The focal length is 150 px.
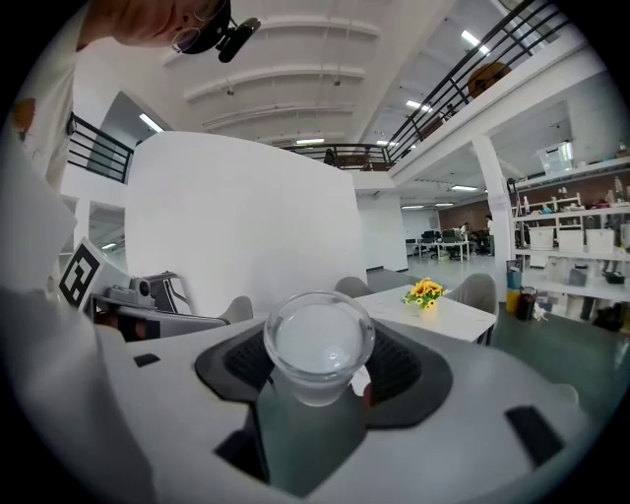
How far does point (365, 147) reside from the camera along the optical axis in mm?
3414

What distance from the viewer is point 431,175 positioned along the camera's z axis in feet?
9.722

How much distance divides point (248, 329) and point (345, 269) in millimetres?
1801

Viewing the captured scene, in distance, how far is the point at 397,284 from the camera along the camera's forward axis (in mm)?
3046

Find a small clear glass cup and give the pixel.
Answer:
(318, 345)

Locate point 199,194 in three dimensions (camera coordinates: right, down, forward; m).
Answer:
(-1.555, -0.737, 1.590)

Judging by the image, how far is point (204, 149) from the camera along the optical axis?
157.9 cm

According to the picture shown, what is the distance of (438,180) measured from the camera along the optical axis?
323.0cm

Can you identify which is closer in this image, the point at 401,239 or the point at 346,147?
the point at 346,147

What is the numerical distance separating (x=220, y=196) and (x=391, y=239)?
15.054 feet

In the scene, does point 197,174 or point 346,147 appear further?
point 346,147

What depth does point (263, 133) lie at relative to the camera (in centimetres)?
505.5

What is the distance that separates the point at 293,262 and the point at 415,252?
5677 millimetres

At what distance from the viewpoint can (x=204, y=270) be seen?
163.7 centimetres

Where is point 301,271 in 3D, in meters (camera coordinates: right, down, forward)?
(-0.190, 0.250, 1.762)

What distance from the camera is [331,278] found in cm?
180.1

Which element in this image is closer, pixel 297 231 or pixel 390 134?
pixel 297 231

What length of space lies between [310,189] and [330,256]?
862 mm
